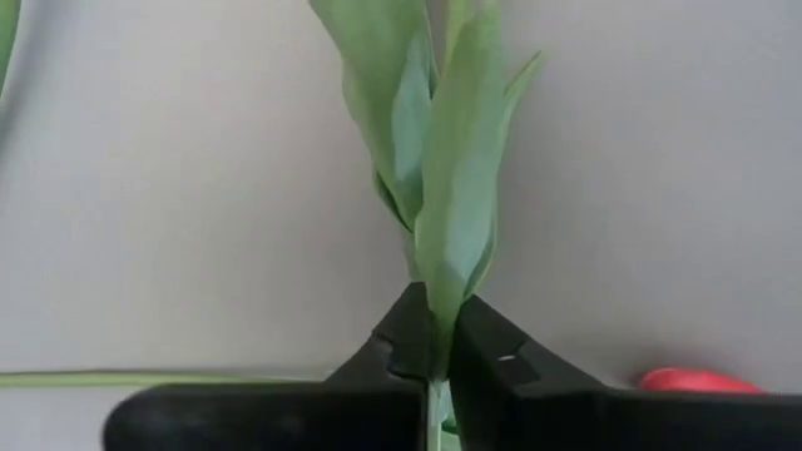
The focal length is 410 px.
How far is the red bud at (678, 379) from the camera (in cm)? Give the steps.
Physical size ≈ 3.3 cm
Edge pixels: (637, 378), (748, 381)
Apparent size = √((748 - 637)² + (381 - 378)²) = 111 px
Distance = focal length × physical size / apparent size = 410 × 3.3 / 111 = 12.2 cm
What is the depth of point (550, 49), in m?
0.099
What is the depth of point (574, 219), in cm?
11.4
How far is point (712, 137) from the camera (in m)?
0.102
